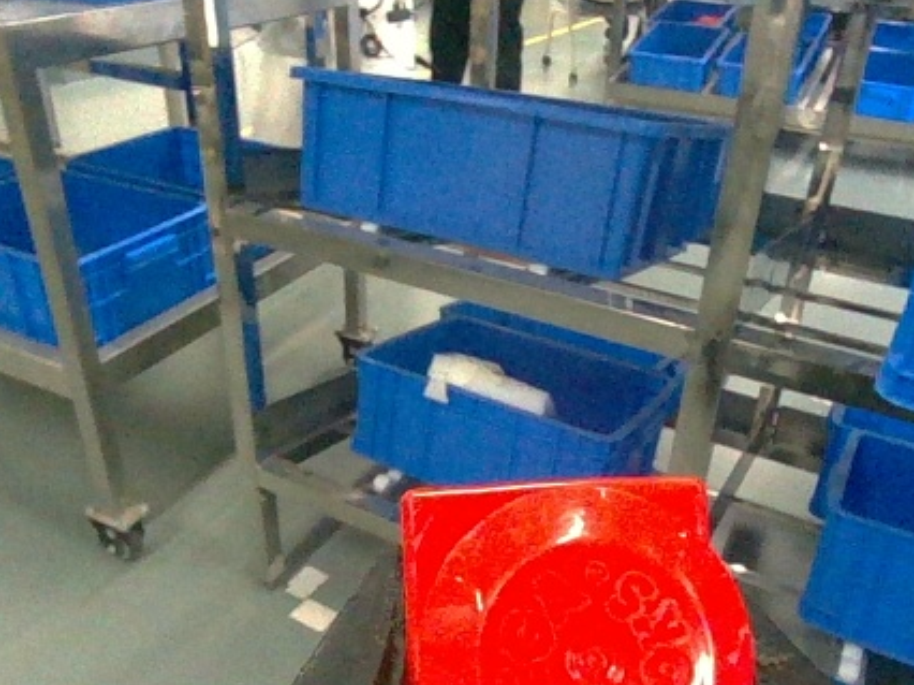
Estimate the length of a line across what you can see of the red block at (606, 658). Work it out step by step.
True span ≈ 2.9 cm
Opposite edges: (404, 658), (756, 658)
Apparent span = 756 − 404 = 352 px
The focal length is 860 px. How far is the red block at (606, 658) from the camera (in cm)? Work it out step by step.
Depth = focal length × true span / apparent span = 860 × 2.9 / 352 = 7.1 cm
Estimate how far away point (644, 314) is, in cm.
89.4
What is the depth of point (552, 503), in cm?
7.7
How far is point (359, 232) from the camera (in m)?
1.071
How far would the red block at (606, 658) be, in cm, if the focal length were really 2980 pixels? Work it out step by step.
Depth = focal length × true span / apparent span = 2980 × 2.9 / 352 = 24.6 cm
